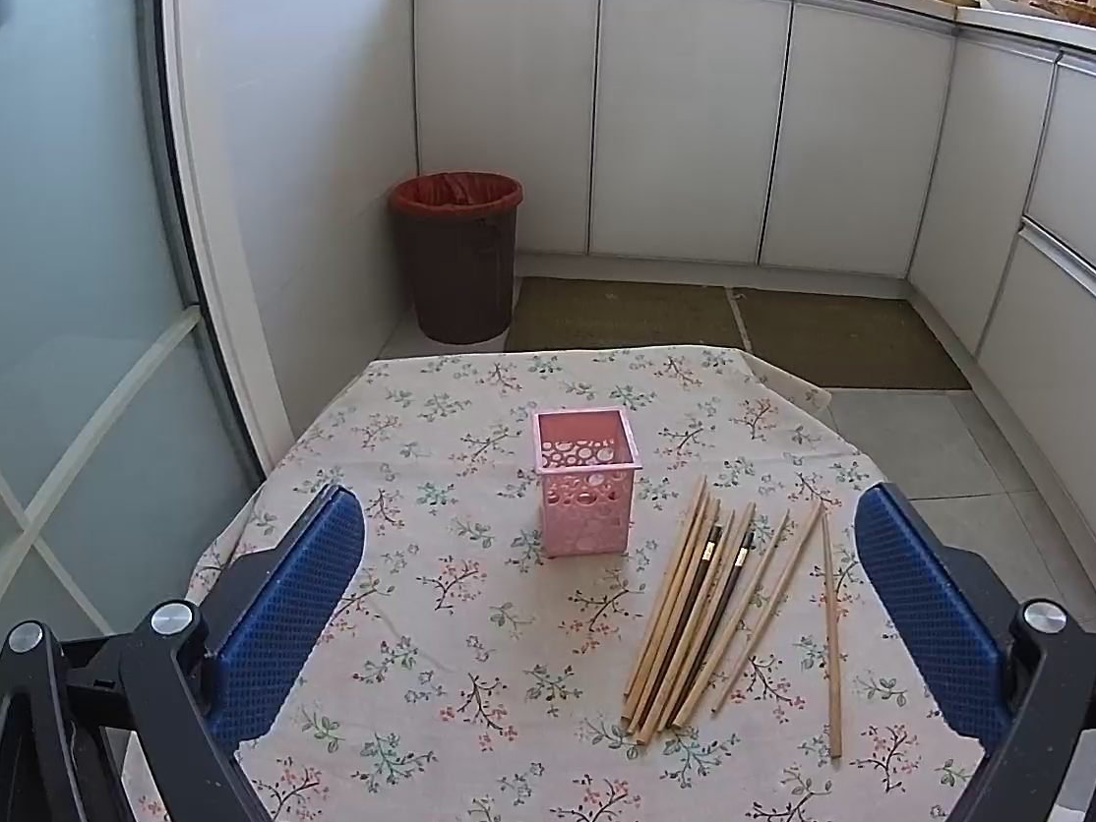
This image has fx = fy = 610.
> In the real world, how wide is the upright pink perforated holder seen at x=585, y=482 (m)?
0.068 meters
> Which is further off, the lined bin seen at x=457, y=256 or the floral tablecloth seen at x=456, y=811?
the lined bin
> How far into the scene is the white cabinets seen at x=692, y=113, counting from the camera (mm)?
1225 millimeters
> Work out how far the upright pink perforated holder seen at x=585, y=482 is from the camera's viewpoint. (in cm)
42.8 centimeters
